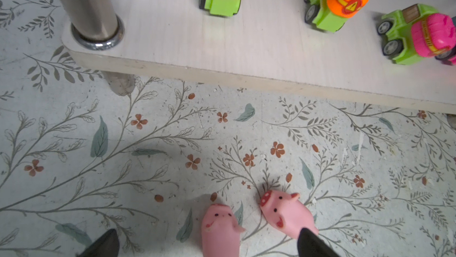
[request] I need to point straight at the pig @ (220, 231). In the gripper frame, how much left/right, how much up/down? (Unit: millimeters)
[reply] right 11, then down 35
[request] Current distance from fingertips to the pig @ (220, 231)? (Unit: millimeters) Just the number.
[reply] 49
